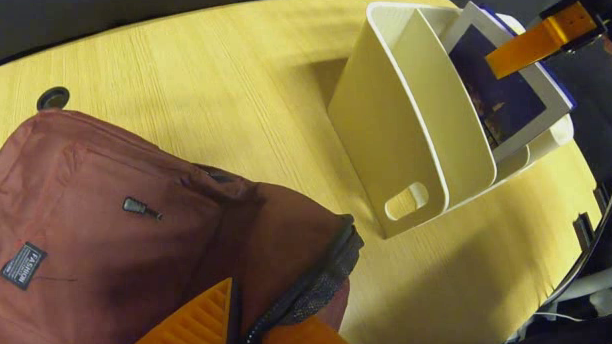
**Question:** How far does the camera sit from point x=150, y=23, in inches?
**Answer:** 17.7

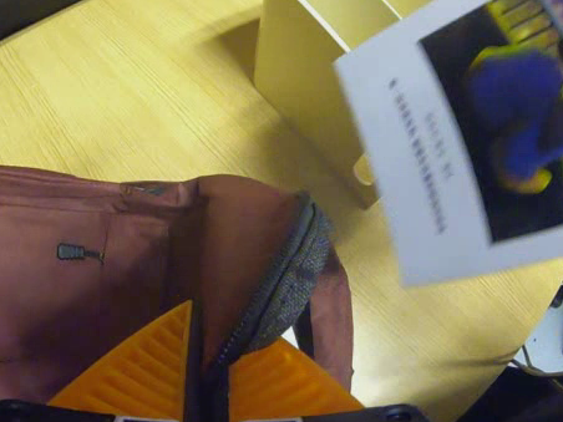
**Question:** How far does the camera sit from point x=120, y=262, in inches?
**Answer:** 12.1

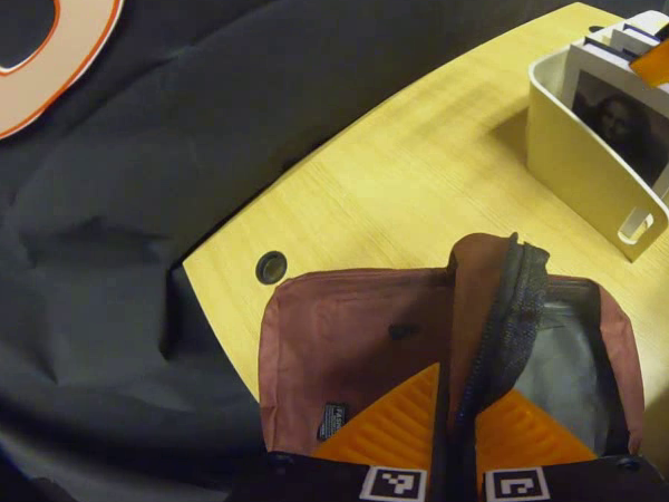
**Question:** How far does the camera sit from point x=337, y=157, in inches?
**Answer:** 22.8

